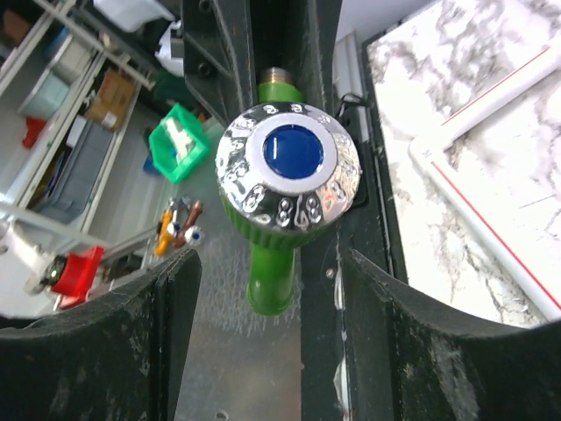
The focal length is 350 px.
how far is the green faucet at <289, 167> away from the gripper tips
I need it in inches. 2.9 in
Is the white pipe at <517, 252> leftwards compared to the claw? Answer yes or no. no
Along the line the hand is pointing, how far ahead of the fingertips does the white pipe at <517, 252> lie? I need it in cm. 8.5 cm
